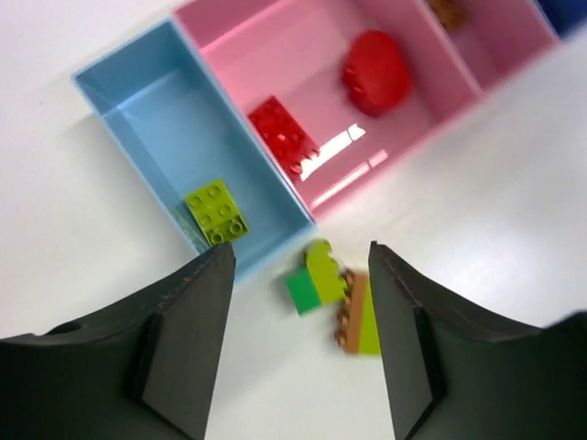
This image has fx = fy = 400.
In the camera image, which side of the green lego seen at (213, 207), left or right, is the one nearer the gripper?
Right
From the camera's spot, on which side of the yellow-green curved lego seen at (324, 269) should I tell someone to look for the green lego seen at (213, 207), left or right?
Left
